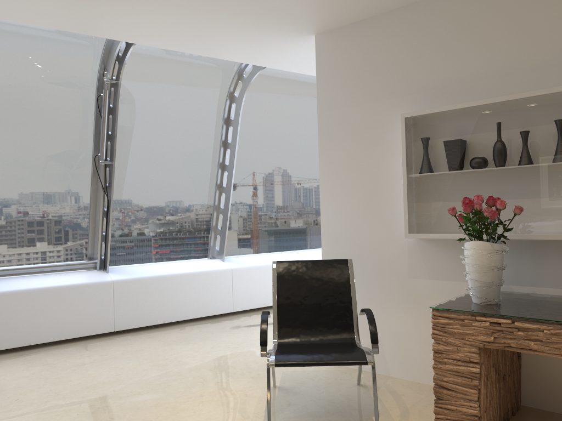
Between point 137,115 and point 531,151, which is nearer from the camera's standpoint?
point 531,151

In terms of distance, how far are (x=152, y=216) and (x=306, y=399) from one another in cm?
347

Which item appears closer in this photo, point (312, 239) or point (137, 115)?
point (137, 115)

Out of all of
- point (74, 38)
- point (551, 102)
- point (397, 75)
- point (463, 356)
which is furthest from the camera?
point (74, 38)

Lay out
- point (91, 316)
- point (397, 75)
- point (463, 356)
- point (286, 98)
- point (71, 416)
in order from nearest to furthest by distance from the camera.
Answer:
point (463, 356) → point (71, 416) → point (397, 75) → point (91, 316) → point (286, 98)

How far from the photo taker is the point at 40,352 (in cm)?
492

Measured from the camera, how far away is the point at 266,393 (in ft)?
11.8

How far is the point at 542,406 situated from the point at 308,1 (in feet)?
10.6

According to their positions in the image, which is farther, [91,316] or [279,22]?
[91,316]

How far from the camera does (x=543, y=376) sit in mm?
3150

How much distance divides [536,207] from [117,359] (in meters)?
3.77

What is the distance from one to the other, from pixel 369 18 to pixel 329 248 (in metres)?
1.94

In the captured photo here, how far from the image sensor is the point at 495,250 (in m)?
2.79

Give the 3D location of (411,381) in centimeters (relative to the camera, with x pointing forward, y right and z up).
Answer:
(375, 101, -132)

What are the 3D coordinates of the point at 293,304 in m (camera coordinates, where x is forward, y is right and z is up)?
(3.62, 0.09, -0.70)

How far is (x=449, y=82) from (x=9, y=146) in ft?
14.1

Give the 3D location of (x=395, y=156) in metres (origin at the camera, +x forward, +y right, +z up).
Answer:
(3.82, 0.90, 0.42)

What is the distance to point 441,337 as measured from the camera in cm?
279

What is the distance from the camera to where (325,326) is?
354 cm

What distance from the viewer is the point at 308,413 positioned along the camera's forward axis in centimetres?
322

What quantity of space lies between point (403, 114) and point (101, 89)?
342 cm

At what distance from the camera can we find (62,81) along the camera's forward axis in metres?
5.13

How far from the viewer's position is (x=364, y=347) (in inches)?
127
